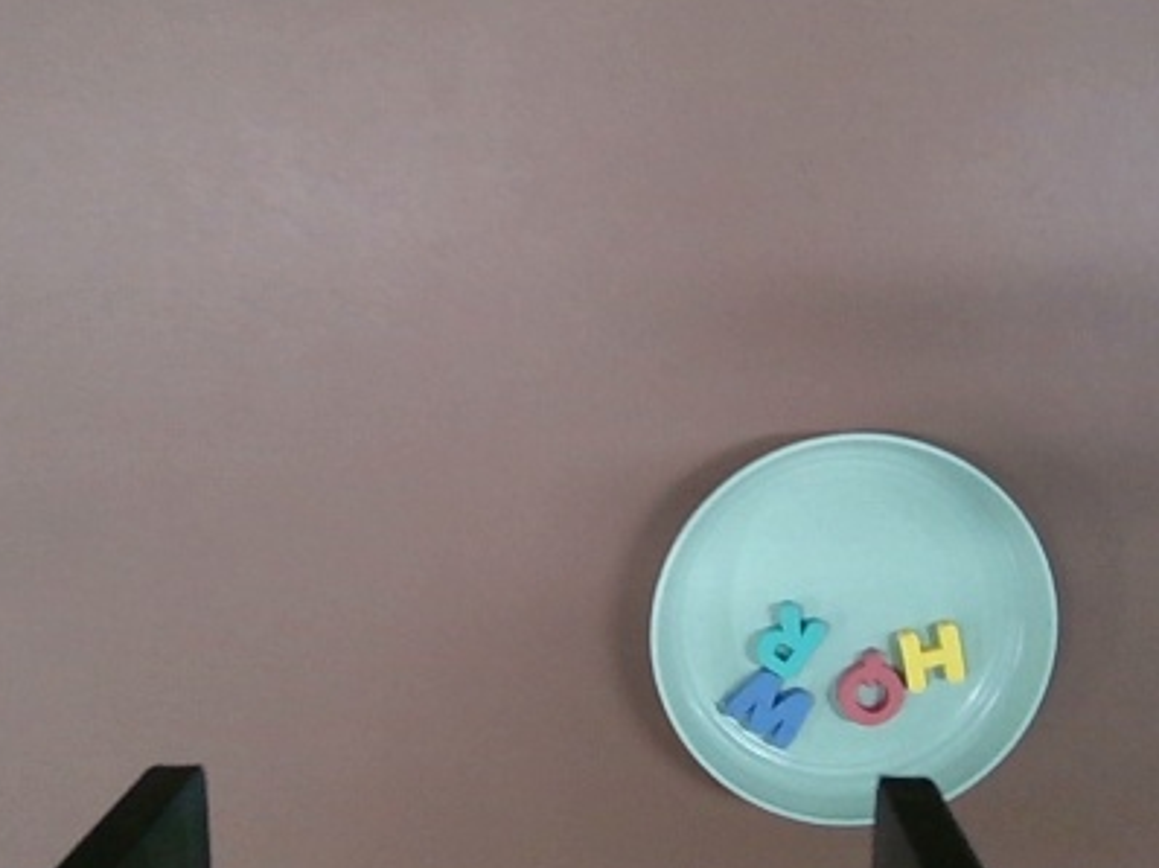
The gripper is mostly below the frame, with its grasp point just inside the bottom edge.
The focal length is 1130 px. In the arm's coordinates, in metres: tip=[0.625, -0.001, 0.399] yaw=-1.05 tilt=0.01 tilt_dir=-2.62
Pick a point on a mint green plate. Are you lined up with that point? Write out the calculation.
Mint green plate: at (875, 531)
Spot straight below the gripper: (595, 448)
Error right in the image ≈ 0.139 m
Error up in the image ≈ -0.045 m
Image right, in the arm's axes = (cos(yaw), sin(yaw)) = (cos(-1.05), sin(-1.05)) = (0.498, -0.867)
Image up, in the arm's axes = (-sin(yaw), cos(yaw)) = (0.867, 0.498)
Move = error right × image right + error up × image up = 0.139 × (0.498, -0.867) + (-0.045) × (0.867, 0.498) = (0.030, -0.143) m
New position = tip + move = (0.625, -0.001) + (0.030, -0.143) = (0.655, -0.144) m
Length of the move = √(0.030² + (-0.143)²) = 0.146 m
Lined up (within 0.02 m)? 0.146 ≥ 0.02, so no
